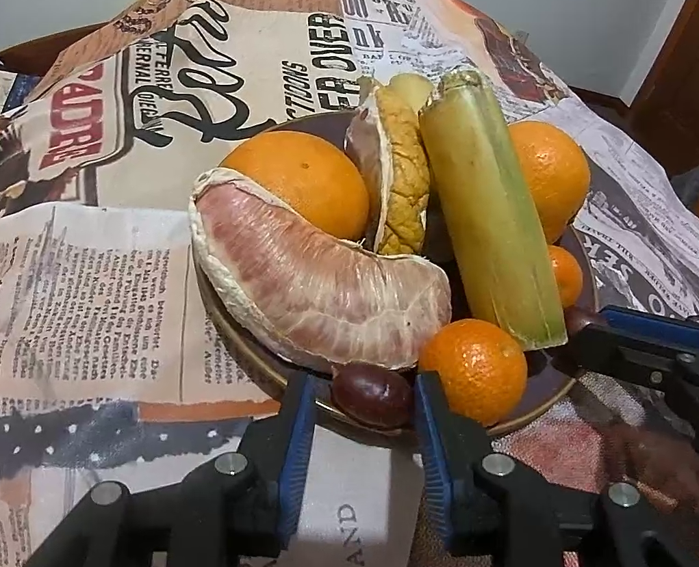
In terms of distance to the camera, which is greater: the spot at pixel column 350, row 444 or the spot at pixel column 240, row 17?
spot at pixel column 240, row 17
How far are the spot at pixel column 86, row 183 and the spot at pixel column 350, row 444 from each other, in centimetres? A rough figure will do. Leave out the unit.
17
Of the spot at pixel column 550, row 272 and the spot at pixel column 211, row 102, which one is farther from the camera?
spot at pixel column 211, row 102
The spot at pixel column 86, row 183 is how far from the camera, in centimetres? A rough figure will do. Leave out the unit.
18
